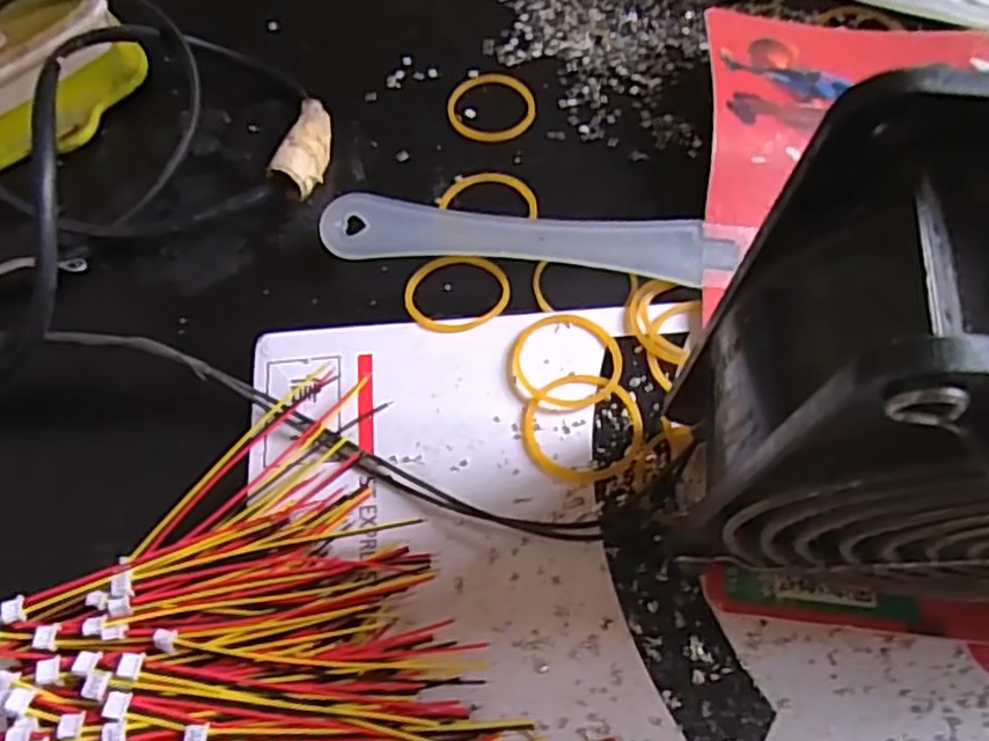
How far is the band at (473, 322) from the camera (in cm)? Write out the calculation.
Endpoints: (403, 296), (511, 296)
Physical span: about 3.2 cm
Apparent span = 511 - 403 = 108 px
Focal length: about 760 px
Distance from the camera = focal length * physical span / apparent span = 760 * 3.2 / 108 = 22.5 cm
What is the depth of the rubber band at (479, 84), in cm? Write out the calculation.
Endpoints: (446, 108), (536, 108)
Physical span: about 3.1 cm
Apparent span = 536 - 446 = 90 px
Distance from the camera = focal length * physical span / apparent span = 760 * 3.1 / 90 = 26.2 cm
